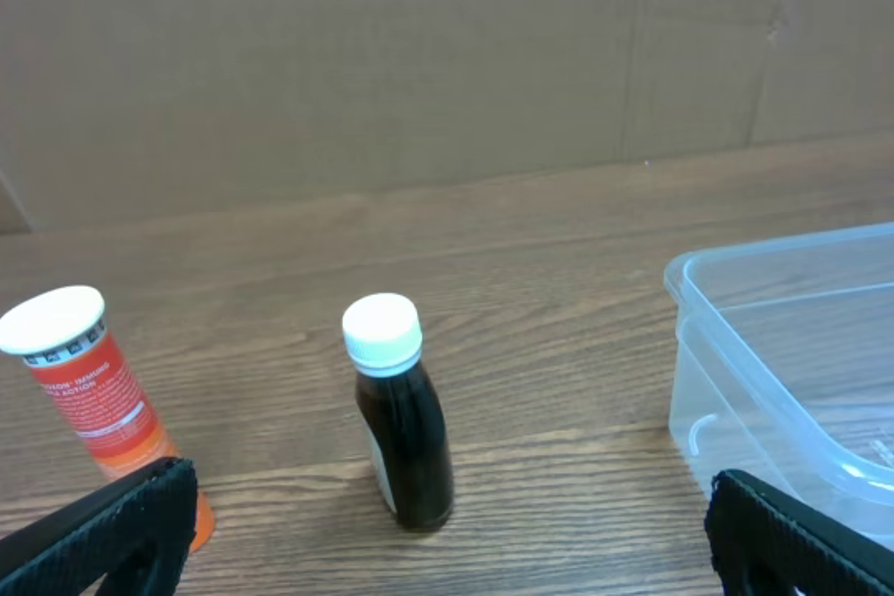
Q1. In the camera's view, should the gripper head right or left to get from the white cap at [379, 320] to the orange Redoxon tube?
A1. left

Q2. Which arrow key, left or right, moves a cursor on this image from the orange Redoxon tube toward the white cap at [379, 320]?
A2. right

